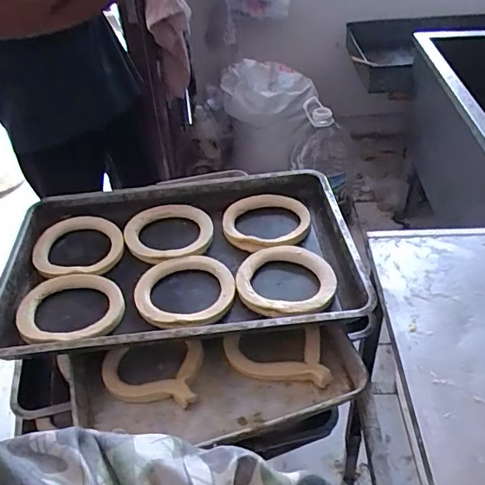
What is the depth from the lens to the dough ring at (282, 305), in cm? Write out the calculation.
Edge pixels: (235, 281), (337, 281)
Physical size parallel to the image plane ≈ 17.7 cm
Size in pixels = 337 - 235 = 102 px
Focal length ≈ 480 px
Depth = focal length · physical size / size in pixels = 480 · 17.7 / 102 = 83.3 cm
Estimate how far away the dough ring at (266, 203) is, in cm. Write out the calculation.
Edge pixels: (223, 230), (310, 213)
Physical size parallel to the image plane ≈ 18.0 cm
Size in pixels = √((310 - 223)² + (230 - 213)²) = 89 px
Depth = focal length · physical size / size in pixels = 480 · 18.0 / 89 = 97.1 cm
